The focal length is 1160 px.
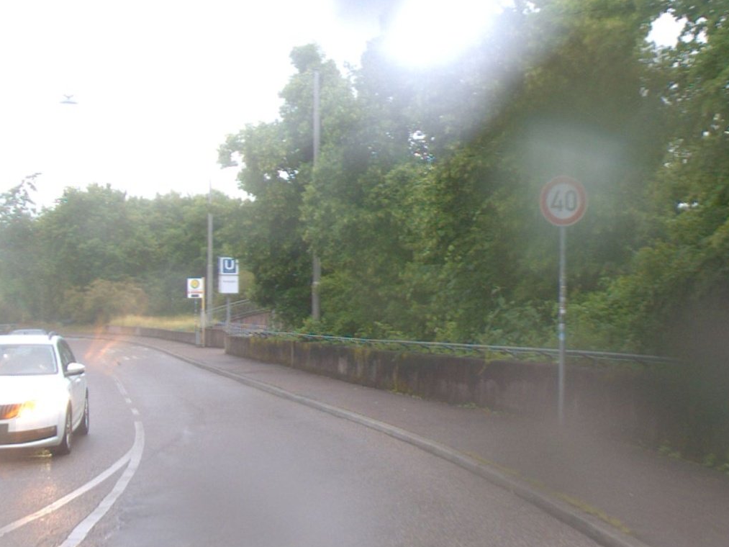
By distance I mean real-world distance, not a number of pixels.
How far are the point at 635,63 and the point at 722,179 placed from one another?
1.75 m

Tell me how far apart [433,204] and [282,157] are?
630 inches

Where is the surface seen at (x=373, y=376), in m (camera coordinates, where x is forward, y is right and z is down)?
(25.22, 0.19, 2.12)

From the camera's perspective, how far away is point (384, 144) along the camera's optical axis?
96.0 feet

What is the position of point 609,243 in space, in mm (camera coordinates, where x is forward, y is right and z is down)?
(18827, 4017, -473)

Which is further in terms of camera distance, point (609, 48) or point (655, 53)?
point (655, 53)

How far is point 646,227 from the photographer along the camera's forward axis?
19.5 m

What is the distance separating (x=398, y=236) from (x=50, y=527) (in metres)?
19.8

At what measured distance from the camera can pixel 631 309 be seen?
1662 cm

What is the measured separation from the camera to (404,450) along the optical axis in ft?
48.4

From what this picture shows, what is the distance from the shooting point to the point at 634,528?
8230 mm

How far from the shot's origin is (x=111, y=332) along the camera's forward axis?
79.1 metres

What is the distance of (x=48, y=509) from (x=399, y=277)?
18387 mm

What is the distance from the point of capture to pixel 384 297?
28.8m

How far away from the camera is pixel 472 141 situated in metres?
21.2

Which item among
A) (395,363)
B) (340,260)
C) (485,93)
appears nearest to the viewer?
(485,93)

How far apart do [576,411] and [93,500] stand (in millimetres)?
6279

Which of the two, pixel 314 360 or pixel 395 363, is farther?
pixel 314 360

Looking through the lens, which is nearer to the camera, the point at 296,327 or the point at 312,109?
the point at 312,109

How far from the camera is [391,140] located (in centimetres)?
2984

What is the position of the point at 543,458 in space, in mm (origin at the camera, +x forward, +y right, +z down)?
(12416, 1935, 1912)

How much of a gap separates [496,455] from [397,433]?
3.04m

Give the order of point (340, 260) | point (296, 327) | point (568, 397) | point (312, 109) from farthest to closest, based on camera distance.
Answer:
1. point (296, 327)
2. point (312, 109)
3. point (340, 260)
4. point (568, 397)
